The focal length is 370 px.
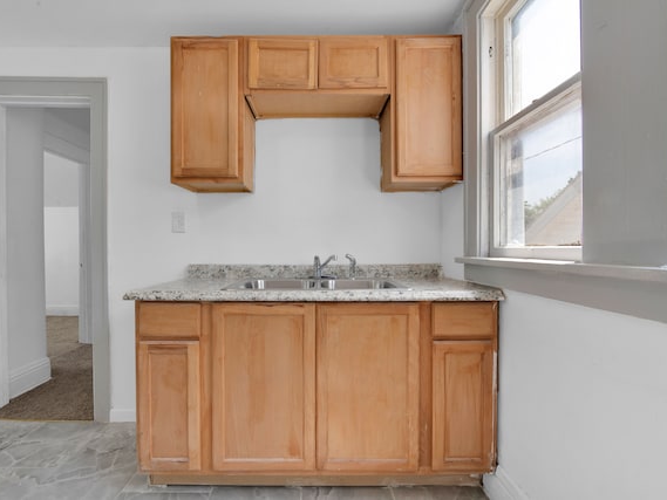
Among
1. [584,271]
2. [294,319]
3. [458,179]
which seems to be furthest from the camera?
[458,179]

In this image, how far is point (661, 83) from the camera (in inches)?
33.5

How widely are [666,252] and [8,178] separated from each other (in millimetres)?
3427

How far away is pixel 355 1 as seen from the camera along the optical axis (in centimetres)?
182

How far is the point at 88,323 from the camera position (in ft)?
13.1

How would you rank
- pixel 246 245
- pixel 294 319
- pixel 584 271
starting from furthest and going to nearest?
pixel 246 245 > pixel 294 319 > pixel 584 271

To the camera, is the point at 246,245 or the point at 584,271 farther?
the point at 246,245

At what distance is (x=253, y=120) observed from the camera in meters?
2.21

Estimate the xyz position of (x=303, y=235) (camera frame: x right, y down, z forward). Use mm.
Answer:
(-188, -85, 2274)

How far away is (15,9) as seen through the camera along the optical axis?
1.85m

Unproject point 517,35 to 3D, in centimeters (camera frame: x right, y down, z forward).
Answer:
(80, -93, 165)

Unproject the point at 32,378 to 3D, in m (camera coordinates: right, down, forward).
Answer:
(-2.22, 0.95, 2.69)

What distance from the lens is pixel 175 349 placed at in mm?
1557

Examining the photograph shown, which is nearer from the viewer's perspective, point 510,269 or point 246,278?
point 510,269

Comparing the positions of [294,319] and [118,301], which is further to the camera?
[118,301]

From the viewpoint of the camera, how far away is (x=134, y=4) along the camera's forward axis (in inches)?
71.3

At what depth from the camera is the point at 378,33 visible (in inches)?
82.9

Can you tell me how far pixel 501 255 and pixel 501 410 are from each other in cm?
66

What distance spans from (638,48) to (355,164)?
4.92 feet

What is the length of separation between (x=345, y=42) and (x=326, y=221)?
962 millimetres

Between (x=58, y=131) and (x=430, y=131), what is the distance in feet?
10.5

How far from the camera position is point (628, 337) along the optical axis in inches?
38.3

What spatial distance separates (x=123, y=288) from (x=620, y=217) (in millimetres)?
2390
